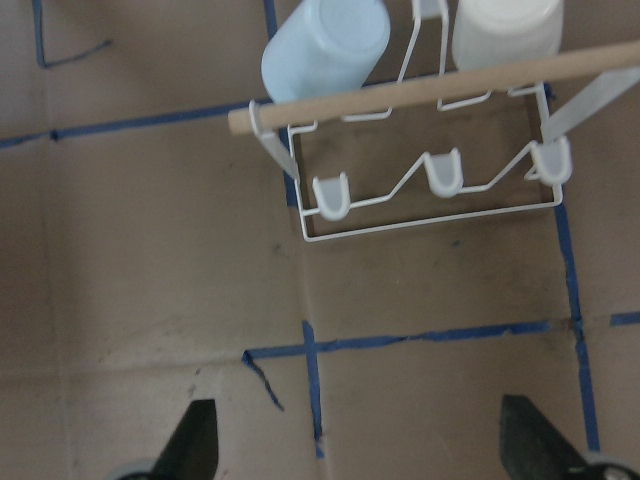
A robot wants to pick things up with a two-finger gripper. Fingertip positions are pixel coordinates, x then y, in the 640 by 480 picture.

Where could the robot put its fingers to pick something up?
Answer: [[304, 206], [367, 197]]

